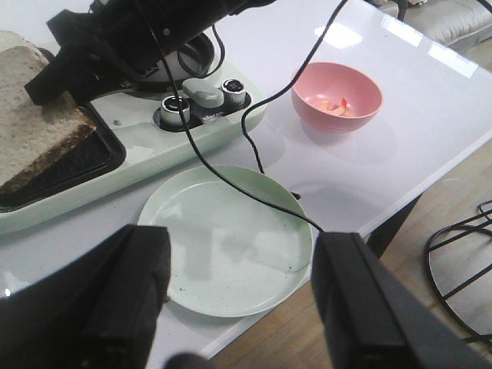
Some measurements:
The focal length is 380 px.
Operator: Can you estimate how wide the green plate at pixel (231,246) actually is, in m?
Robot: 0.18 metres.
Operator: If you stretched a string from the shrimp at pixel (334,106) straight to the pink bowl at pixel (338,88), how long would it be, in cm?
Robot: 3 centimetres.
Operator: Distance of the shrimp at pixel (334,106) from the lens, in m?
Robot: 0.59 metres.
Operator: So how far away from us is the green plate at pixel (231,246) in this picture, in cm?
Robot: 41 centimetres.
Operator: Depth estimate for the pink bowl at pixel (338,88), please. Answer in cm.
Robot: 60 centimetres.
